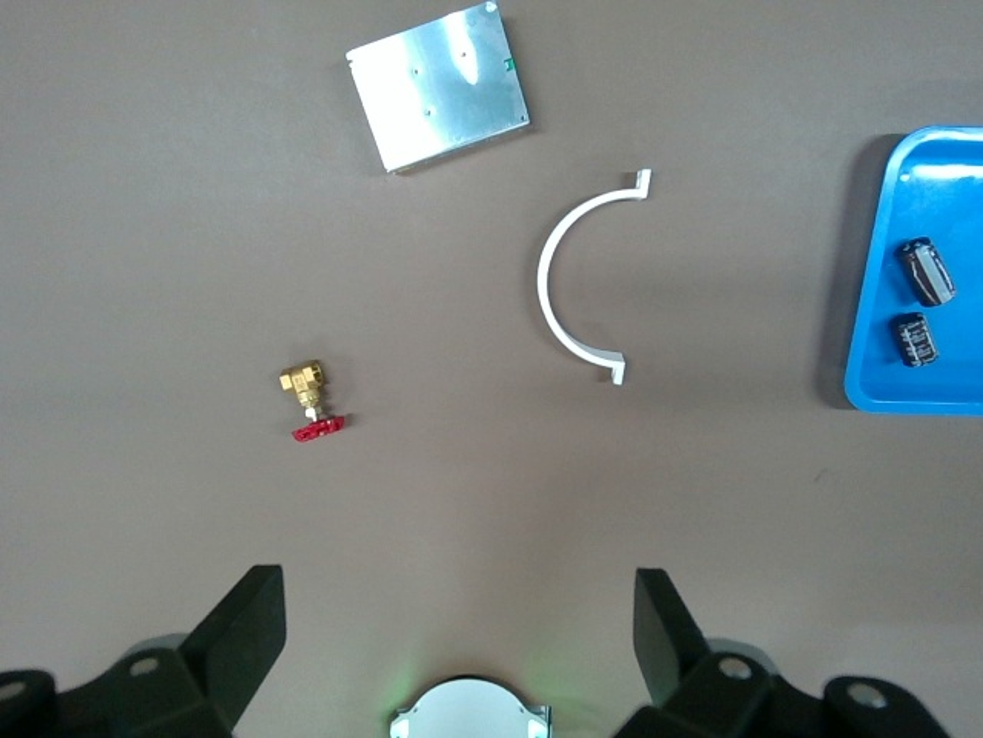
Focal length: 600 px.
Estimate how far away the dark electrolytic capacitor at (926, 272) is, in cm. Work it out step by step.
True size ≈ 6.6 cm
Opposite edges: (911, 242), (942, 304)
Size in pixels = √((942 - 911)² + (304 - 242)²) = 69 px
Distance = focal length · true size / size in pixels = 600 · 6.6 / 69 = 57.4 cm
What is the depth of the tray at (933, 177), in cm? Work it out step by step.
True size ≈ 25.9 cm
Opposite edges: (913, 134), (913, 412)
Size in pixels = 412 - 134 = 278 px
Distance = focal length · true size / size in pixels = 600 · 25.9 / 278 = 55.9 cm
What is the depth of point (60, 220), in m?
0.558
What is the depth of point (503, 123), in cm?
50.3
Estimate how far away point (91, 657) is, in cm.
69.2
